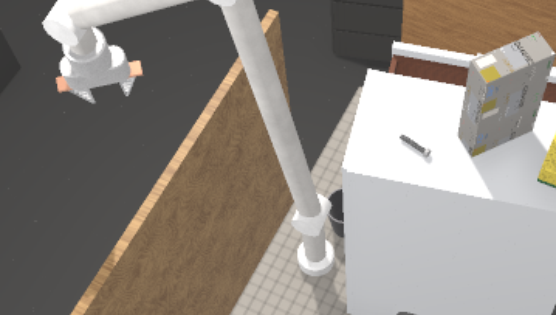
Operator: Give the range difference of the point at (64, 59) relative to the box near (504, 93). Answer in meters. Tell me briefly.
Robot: Roughly 0.30 meters farther from the camera.
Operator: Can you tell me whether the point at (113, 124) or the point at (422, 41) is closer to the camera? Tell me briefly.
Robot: That would be the point at (422, 41).
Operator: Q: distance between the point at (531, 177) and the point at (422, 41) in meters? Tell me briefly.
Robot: roughly 0.99 meters
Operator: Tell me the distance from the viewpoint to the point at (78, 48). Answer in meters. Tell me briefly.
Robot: The depth is 1.33 meters.
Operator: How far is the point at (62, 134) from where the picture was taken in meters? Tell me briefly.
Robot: 2.90 meters.
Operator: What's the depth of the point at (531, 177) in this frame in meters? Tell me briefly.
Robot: The depth is 1.19 meters.
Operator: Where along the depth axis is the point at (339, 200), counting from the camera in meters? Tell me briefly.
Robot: It's 1.75 meters away.
